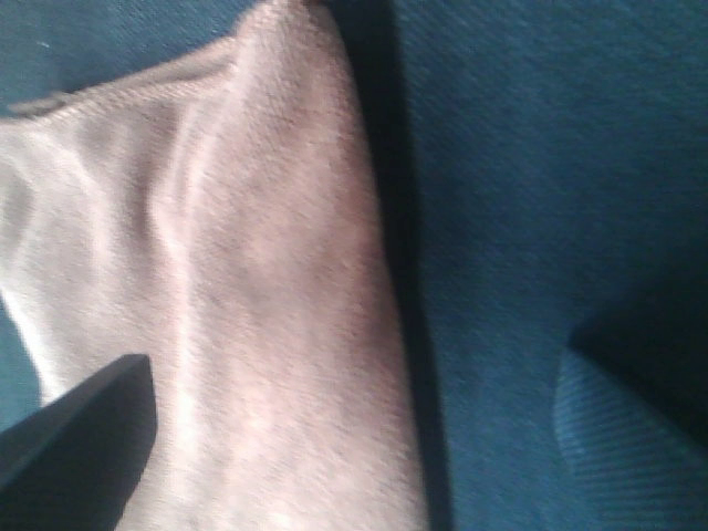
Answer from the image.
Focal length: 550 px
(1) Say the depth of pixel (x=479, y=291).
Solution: That's 0.141 metres.
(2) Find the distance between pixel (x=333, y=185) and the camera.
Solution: Approximately 0.131 metres.
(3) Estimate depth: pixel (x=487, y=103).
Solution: Maybe 0.129 metres.
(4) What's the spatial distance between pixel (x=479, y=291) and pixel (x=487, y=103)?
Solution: Around 0.046 metres, point to point.
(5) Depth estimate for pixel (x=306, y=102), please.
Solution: Its depth is about 0.129 metres.
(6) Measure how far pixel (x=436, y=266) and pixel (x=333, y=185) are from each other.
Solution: My estimate is 0.035 metres.
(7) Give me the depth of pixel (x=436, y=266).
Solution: Its depth is about 0.144 metres.
